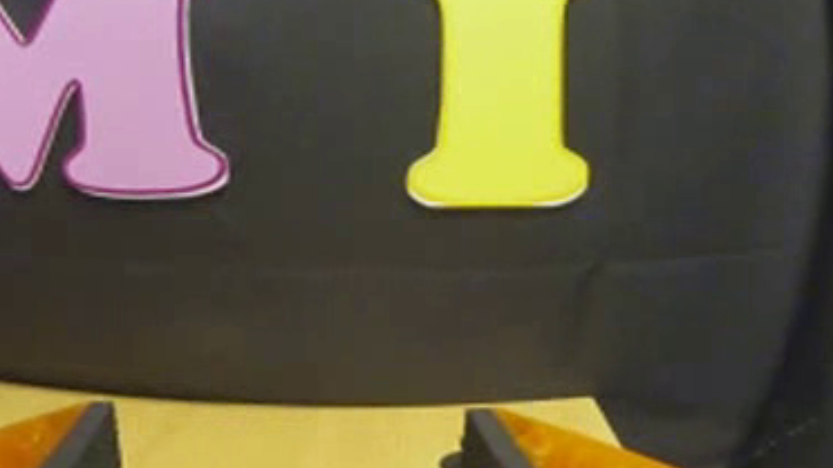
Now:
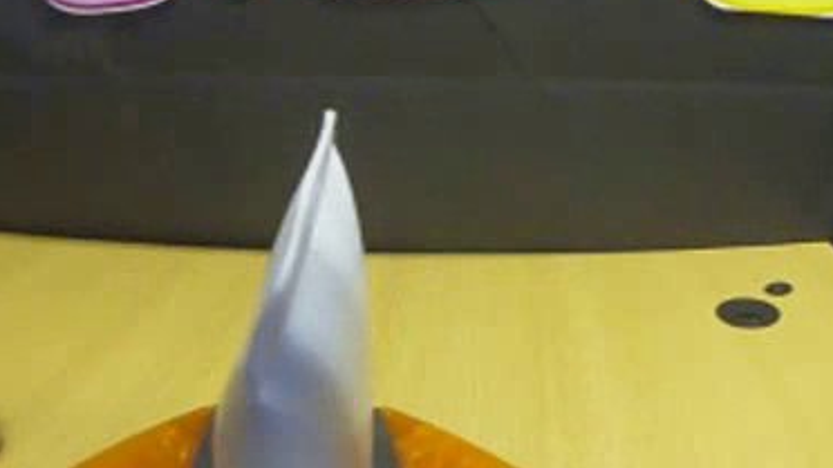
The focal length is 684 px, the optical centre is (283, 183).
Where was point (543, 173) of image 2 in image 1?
[282, 348]
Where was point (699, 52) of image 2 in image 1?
[418, 242]
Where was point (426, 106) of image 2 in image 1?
[181, 286]
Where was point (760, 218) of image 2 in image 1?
[516, 376]
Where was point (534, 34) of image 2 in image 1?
[257, 232]
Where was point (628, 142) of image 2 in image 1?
[362, 321]
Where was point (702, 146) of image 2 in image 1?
[442, 322]
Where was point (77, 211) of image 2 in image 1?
out of view
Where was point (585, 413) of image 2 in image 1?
out of view
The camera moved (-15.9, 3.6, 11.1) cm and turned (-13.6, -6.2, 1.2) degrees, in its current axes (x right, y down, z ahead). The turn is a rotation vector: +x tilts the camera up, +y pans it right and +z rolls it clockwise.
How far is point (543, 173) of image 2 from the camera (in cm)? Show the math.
Same point in image 1: (282, 348)
Lens distortion: too large to triangulate
Estimated depth ~ 58.4 cm
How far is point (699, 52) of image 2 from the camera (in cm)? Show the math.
Same point in image 1: (418, 242)
Lens distortion: too large to triangulate
Estimated depth ~ 49.8 cm
